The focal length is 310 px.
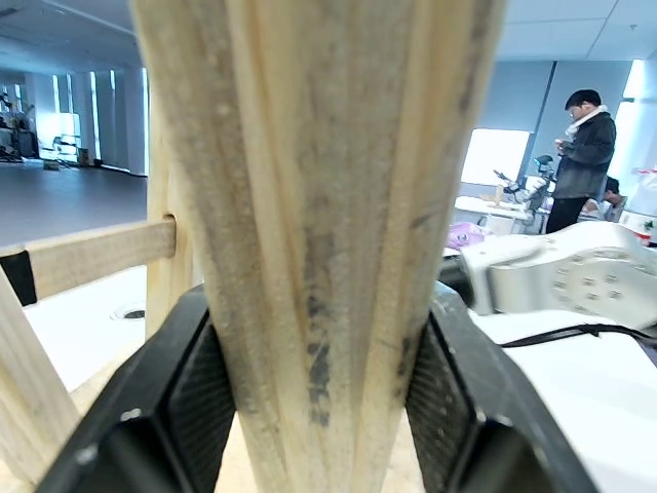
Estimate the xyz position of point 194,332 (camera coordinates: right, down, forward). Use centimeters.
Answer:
(-2.7, 1.4, 6.2)

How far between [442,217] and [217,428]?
0.206 feet

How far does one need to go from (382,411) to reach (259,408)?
2.9cm

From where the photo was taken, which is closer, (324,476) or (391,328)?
(391,328)

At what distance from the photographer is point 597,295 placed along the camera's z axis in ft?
0.699

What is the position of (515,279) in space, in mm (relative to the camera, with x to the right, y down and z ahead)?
(141, 13, 234)

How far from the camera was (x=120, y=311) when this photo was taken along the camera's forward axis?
0.367 m

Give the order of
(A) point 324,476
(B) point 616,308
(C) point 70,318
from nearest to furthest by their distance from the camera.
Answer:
1. (A) point 324,476
2. (B) point 616,308
3. (C) point 70,318

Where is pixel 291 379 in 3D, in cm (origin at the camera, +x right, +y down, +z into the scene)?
(-0.8, 2.5, 6.7)

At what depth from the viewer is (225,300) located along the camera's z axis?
60 millimetres

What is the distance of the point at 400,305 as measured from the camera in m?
0.060

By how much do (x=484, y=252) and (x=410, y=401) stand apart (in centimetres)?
20.9

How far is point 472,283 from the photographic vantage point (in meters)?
0.244

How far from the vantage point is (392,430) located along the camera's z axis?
0.265ft

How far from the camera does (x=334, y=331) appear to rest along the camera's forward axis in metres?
0.061

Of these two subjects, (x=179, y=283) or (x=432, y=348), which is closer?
(x=432, y=348)

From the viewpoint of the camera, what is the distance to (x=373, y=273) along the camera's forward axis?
5.8 centimetres

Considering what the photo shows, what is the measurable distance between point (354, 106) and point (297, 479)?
0.305ft

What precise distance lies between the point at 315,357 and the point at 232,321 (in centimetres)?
1.8

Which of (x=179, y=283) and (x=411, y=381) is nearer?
(x=411, y=381)

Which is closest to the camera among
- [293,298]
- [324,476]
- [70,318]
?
[293,298]

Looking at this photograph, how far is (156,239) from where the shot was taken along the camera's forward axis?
0.225m

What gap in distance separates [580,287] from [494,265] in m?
0.055
